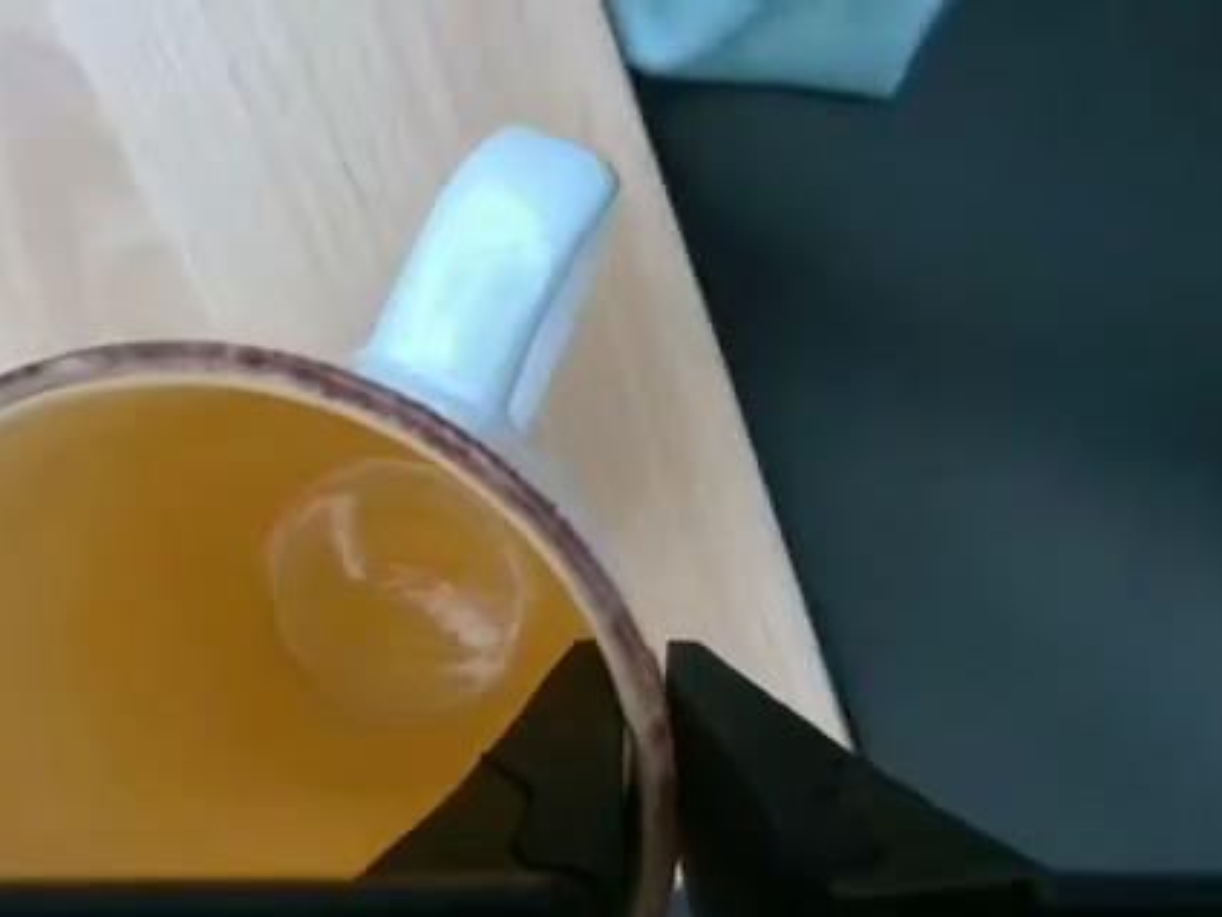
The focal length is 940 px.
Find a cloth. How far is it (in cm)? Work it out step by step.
Location: (828, 44)
Opposite edges: (623, 49), (917, 49)
Apparent span = 917 - 623 = 294 px
Actual span ≈ 5.7 cm
Depth = focal length * actual span / apparent span = 940 * 5.7 / 294 = 18.2 cm
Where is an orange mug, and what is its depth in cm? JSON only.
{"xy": [85, 607], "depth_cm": 12.8}
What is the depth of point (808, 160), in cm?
19.9
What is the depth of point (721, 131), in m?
0.200
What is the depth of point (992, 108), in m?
0.189
